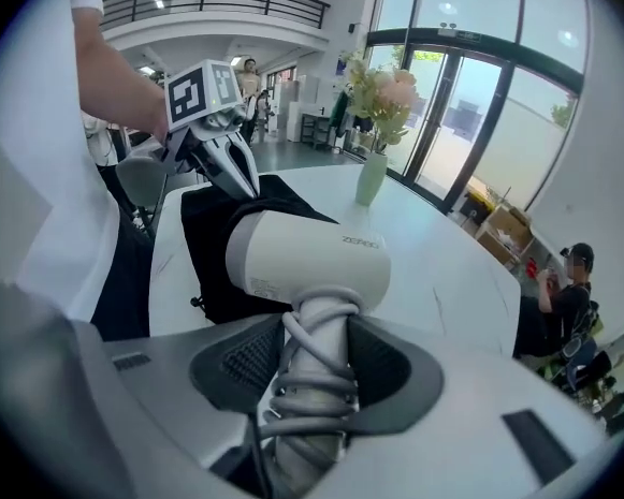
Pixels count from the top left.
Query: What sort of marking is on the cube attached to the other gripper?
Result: Black and white square marker patterns
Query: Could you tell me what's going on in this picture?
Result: A gripper holds a pale hair dryer by its cord-wrapped handle over a white table, while a second gripper reaches toward a black cloth item and people are in the background.
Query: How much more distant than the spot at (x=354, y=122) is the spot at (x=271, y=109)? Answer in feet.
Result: 4.0
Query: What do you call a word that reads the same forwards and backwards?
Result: A palindrome
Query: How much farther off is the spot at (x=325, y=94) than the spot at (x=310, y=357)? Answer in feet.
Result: 8.5
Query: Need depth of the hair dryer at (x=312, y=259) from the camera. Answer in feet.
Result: 0.3
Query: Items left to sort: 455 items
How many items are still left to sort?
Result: 455 items
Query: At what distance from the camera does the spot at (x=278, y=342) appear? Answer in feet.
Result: 0.3
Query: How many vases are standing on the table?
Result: There is one vase on the table.
